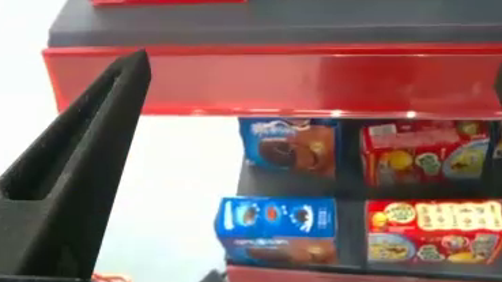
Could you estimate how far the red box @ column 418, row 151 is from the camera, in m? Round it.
0.52 meters
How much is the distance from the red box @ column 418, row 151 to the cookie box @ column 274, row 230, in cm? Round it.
19 centimeters
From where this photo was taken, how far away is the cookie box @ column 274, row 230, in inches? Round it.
19 inches
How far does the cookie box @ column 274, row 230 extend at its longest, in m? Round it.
0.13 meters
